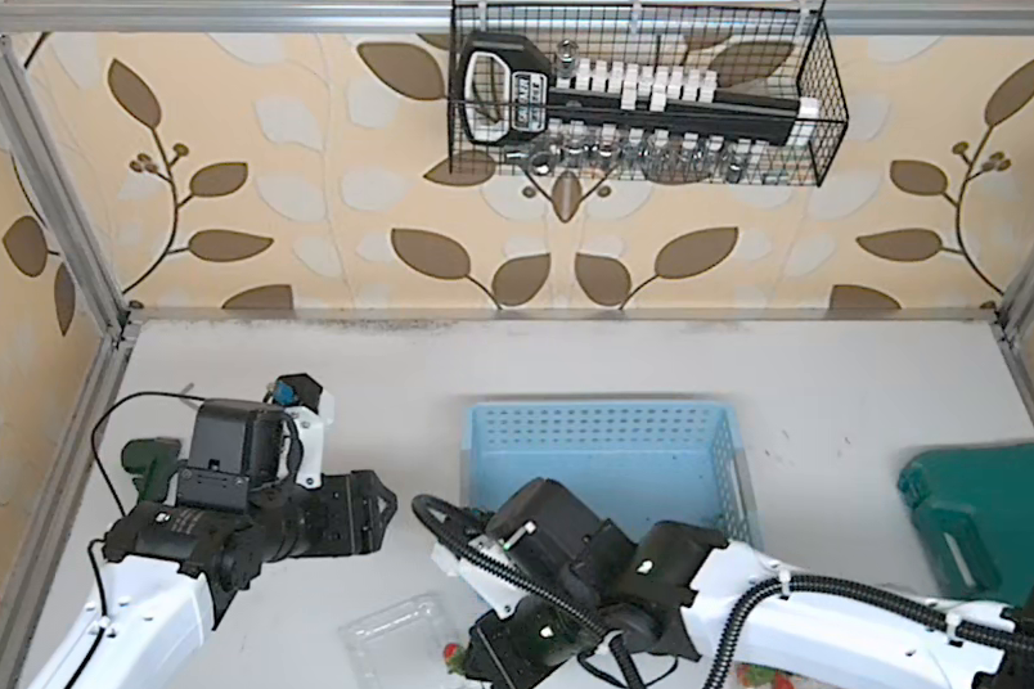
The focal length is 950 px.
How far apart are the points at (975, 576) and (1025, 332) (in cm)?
44.9
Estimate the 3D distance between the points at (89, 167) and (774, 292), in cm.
86.4
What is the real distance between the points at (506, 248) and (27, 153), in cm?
55.9
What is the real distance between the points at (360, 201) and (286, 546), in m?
0.563
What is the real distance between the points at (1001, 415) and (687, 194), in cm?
47.3
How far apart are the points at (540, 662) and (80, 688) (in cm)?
34.8
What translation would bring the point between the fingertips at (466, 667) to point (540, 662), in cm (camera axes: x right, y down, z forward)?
6.1, -2.9, -9.2
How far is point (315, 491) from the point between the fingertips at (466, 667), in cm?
20.7
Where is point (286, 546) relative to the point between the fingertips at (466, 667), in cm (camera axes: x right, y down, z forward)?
-12.9, -12.1, -11.4
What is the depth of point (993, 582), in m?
0.946
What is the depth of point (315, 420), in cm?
76.9
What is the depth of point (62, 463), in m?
1.155
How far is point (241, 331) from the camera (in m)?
1.234
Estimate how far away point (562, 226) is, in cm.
116.5
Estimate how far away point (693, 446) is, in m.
1.087
